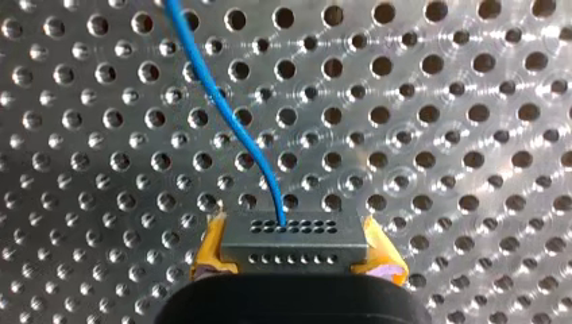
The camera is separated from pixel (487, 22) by sixteen centimetres.
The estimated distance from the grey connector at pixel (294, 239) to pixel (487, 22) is twelve centimetres.
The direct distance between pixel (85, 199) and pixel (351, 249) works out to fifteen centimetres.
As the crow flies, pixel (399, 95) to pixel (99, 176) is fourteen centimetres.
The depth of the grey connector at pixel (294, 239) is eleven centimetres.
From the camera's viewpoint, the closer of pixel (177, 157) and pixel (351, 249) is pixel (351, 249).
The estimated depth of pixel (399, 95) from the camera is seventeen centimetres.
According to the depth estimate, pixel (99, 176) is twenty centimetres from the camera.
